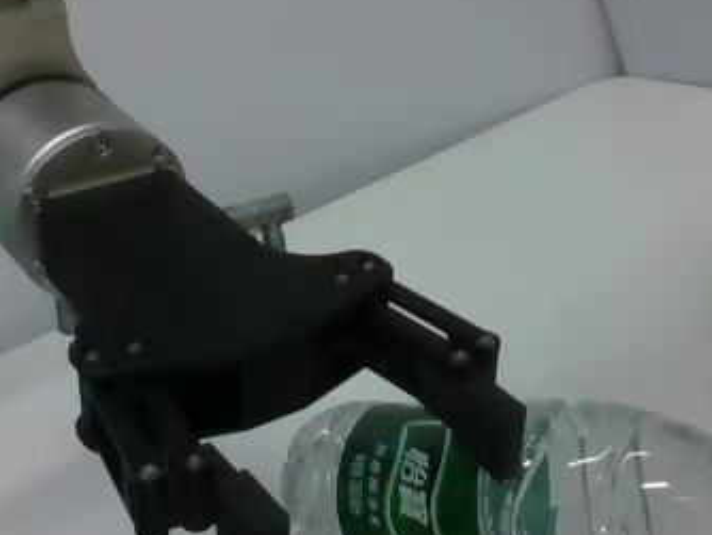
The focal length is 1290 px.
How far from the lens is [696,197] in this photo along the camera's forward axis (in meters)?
0.667

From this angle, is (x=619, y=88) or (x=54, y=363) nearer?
(x=54, y=363)

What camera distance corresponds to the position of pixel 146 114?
85.7cm

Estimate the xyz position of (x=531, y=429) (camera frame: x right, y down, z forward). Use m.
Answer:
(0.054, 0.050, 0.396)

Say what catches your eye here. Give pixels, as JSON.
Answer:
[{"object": "clear bottle", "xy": [574, 497]}]

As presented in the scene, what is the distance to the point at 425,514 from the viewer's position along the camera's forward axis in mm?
396

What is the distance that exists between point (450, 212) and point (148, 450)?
49.9 cm

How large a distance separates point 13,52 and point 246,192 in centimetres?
49.7

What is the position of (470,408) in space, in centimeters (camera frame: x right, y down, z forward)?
(2.9, 3.6, 32.9)

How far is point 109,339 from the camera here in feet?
1.016

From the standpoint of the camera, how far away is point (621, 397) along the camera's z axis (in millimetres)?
508

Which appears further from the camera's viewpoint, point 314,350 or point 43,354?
point 43,354

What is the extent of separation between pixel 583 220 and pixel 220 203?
0.290 metres

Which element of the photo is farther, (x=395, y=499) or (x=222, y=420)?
(x=395, y=499)

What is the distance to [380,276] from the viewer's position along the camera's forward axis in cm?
33.3

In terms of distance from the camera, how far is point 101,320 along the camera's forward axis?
12.44 inches

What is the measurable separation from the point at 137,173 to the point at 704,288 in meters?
0.292

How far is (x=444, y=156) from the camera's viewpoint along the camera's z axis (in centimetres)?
88.2
